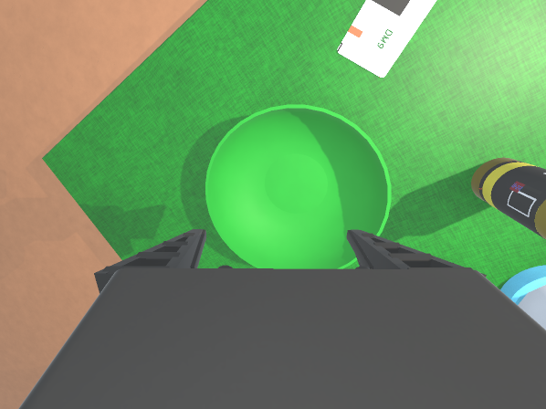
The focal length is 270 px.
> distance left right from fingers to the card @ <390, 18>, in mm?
Right: 116 millimeters.
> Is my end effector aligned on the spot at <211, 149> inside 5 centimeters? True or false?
False.
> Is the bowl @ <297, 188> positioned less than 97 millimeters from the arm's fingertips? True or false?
False.
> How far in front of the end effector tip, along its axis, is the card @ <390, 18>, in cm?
Around 19.1 centimeters.
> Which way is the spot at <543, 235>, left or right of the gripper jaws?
Right.
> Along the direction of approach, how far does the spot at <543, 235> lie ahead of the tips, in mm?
Around 66 millimeters.
